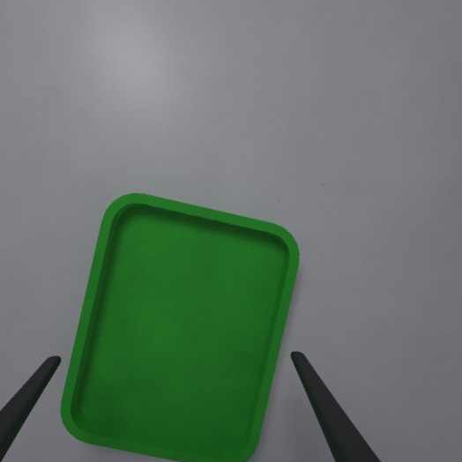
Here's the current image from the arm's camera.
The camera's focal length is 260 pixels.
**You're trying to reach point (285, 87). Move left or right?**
Going by the photo, right.

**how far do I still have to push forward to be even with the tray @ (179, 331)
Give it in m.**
Estimated 0.036 m.

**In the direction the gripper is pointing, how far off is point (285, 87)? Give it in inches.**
3.5 in in the pointing direction.

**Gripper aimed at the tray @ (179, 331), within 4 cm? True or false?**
True

